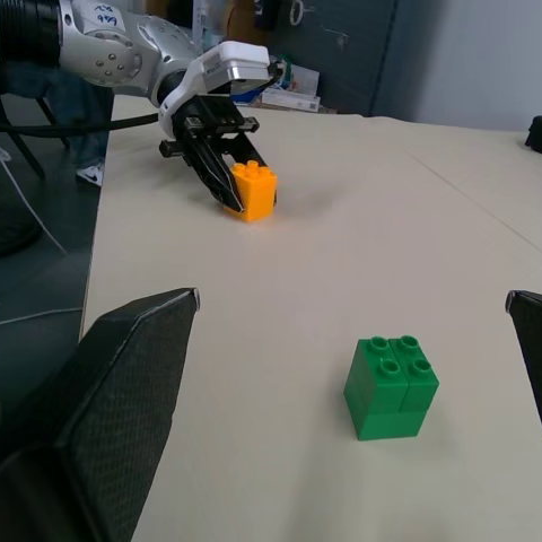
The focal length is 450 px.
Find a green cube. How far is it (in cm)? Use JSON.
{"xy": [390, 388], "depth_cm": 19.3}
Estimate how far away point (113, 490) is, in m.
0.061
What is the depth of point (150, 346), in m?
0.076
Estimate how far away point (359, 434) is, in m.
0.205
